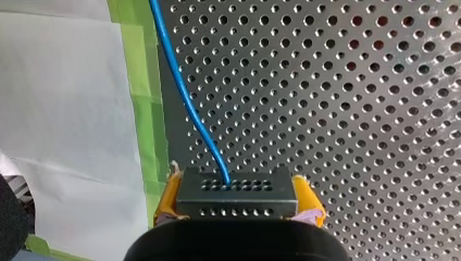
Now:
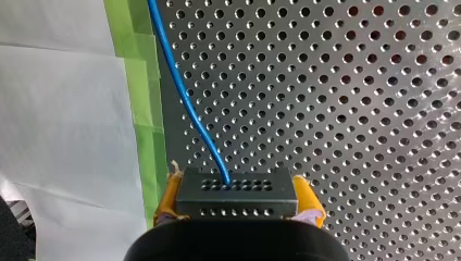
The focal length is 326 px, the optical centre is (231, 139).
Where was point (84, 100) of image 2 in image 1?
[79, 69]
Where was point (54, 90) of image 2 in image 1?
[49, 59]
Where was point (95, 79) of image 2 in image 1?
[90, 47]
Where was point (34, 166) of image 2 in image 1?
[30, 140]
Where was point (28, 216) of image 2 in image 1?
[27, 192]
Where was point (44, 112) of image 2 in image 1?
[38, 83]
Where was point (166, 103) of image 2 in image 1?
[165, 72]
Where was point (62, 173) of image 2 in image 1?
[59, 147]
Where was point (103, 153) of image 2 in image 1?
[101, 126]
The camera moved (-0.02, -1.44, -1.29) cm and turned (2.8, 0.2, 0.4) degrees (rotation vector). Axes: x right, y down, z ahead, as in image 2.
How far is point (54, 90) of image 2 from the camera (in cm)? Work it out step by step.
In image 1: (49, 59)
Lens distortion: small
With the camera's turn undone = (49, 59) rotated by (-2.8, -0.2, -0.4) degrees = (49, 77)
Shift in y = 77 − 90 = -13 px
Pixels from centre = 77 − 139 = -62 px
Depth = (focal length × move down − pixels from centre × move ahead) / shift = (326 × (-1.44) − (-62) × (-1.29)) / (-13) = (-469.44 − 79.98) / (-13) = -549.42 / (-13) = 42.3 cm
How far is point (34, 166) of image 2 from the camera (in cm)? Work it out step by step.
In image 1: (30, 140)
Lens distortion: small
With the camera's turn undone = (30, 140) rotated by (-2.8, -0.2, -0.4) degrees = (28, 157)
Shift in y = 157 − 166 = -9 px, too small to triangulate
Estimated depth ≈ 52.2 cm
